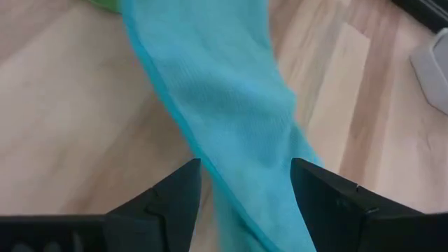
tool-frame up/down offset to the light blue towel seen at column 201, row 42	5.5 cm up
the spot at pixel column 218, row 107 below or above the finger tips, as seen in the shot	above
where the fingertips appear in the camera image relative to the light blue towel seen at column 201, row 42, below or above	below
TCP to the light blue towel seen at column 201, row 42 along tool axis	9.2 cm
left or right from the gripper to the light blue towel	left
